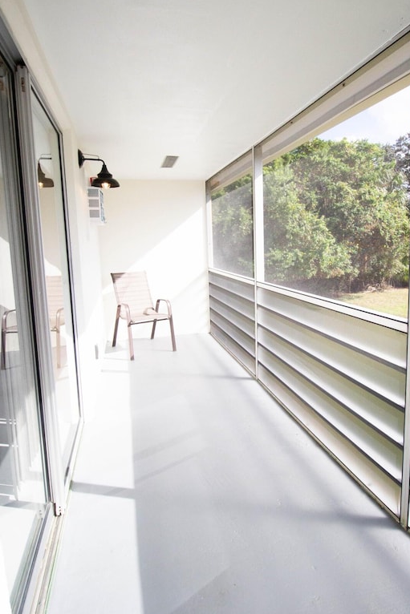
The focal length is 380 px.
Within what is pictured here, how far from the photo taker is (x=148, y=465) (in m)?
2.51

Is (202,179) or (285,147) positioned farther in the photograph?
(202,179)

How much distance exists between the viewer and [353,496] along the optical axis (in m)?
2.12

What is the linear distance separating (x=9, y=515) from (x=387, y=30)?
2439 mm

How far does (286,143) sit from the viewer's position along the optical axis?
10.0 feet

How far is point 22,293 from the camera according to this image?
5.56 ft

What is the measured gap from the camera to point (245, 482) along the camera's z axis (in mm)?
2298

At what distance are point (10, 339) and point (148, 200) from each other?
424 cm

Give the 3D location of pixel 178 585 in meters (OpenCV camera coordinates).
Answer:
(-0.11, 1.14, 1.63)

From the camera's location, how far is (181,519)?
2.01 meters

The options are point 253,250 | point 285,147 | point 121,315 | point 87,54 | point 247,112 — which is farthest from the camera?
point 121,315

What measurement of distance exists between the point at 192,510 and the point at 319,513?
668 mm

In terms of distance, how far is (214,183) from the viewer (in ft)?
17.2

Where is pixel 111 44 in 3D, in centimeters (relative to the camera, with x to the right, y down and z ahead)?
(-42, -120, 169)

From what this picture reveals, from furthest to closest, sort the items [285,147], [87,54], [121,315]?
[121,315] → [285,147] → [87,54]

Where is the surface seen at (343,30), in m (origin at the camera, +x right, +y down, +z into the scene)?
(0.61, -1.21, 1.56)

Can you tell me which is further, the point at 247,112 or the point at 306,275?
the point at 306,275

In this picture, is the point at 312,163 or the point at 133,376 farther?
the point at 133,376

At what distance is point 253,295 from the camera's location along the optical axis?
12.8 feet

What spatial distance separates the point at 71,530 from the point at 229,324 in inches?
124

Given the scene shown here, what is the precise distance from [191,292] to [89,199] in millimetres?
2309

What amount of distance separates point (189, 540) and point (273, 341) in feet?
6.34

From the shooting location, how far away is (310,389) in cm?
282
